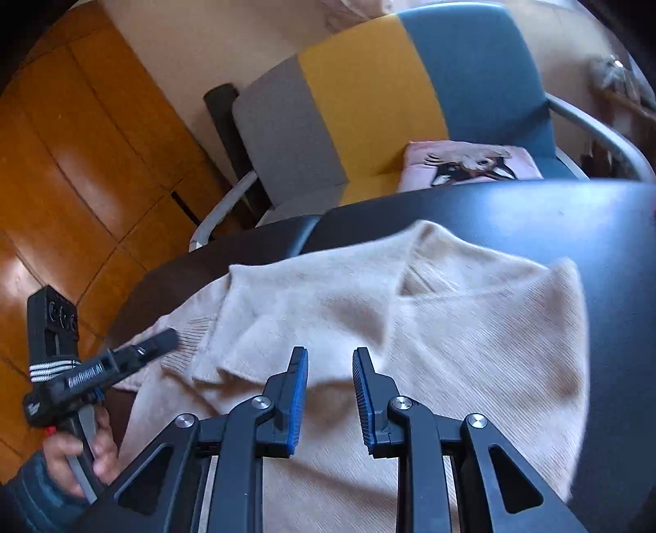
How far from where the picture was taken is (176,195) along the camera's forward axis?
110.8 cm

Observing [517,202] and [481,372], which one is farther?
[517,202]

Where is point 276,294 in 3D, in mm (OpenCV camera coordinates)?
(-54, 12, 267)

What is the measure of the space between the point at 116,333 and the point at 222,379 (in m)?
0.677

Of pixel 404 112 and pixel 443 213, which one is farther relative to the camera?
pixel 404 112

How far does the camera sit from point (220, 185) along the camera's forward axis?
1358 millimetres

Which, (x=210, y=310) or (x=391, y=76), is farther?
(x=391, y=76)

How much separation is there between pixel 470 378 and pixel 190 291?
47.4 centimetres

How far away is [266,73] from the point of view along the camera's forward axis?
681 mm

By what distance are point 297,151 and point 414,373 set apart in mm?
910

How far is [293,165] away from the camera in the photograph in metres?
0.904

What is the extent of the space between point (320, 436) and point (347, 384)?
43mm

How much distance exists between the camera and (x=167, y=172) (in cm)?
104.5

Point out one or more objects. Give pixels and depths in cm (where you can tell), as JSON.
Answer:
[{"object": "table", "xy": [574, 213]}, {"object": "sweater", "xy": [431, 328], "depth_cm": 17.2}, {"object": "striped chair", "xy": [369, 94], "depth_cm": 61.9}, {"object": "pink cushion", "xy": [468, 164], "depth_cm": 52.3}]

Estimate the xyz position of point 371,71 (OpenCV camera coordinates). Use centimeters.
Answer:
(13.6, -64.7, 56.2)

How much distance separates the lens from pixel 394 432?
71 mm

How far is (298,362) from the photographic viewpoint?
4.36 inches

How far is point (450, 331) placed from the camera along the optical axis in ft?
0.538
